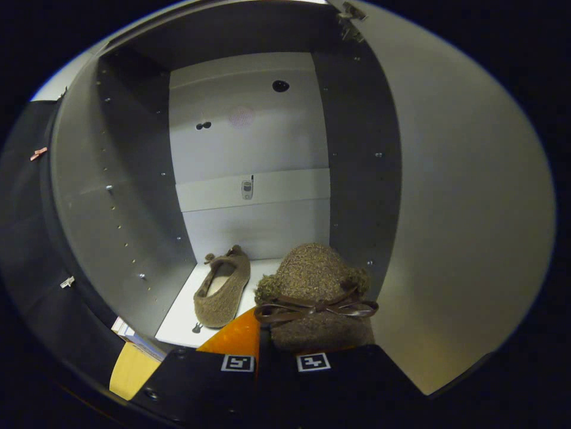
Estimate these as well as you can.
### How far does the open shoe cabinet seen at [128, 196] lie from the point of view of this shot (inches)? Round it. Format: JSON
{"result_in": 9}

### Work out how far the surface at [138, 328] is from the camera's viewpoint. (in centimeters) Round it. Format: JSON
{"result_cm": 17}

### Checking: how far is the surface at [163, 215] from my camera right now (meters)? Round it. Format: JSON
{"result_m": 0.33}

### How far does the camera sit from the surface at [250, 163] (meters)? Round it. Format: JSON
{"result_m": 0.39}

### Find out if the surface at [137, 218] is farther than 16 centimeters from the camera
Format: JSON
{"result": true}

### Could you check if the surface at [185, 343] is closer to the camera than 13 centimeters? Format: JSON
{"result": false}

